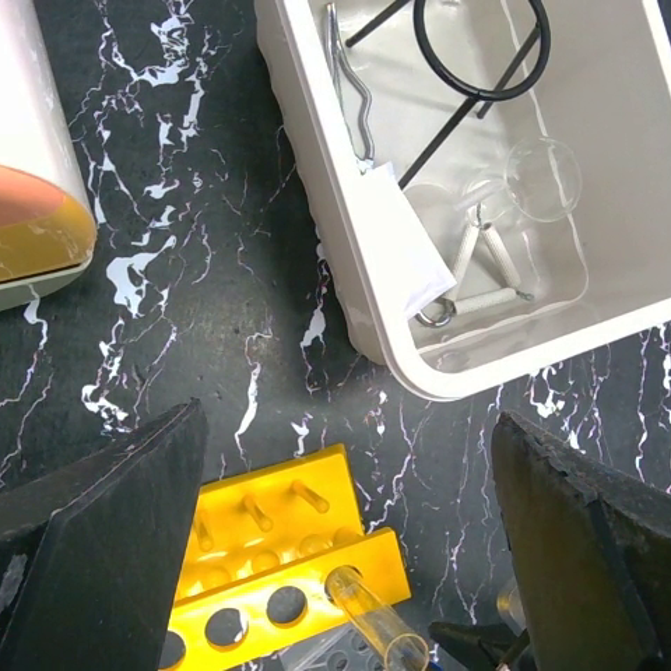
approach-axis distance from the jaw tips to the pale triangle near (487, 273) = 24.8cm
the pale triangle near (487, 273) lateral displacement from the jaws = 10.2cm right
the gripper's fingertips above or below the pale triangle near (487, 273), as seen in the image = below
